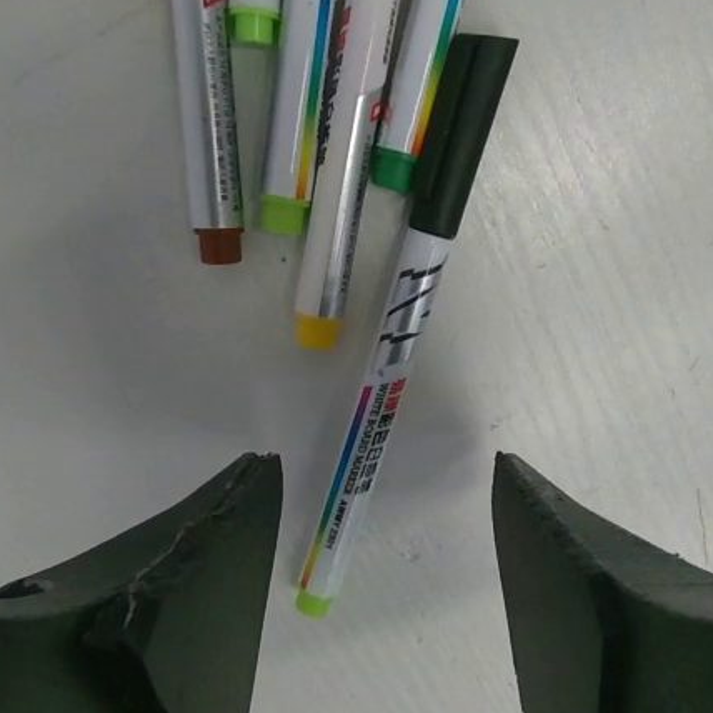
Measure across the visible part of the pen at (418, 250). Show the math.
True size ≈ 13.7 cm
Edges: (303, 612), (487, 36)
Size in pixels = √((487 − 303)² + (612 − 36)²) = 605 px
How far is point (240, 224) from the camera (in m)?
0.137
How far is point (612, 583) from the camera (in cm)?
7.5
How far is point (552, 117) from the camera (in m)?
0.139
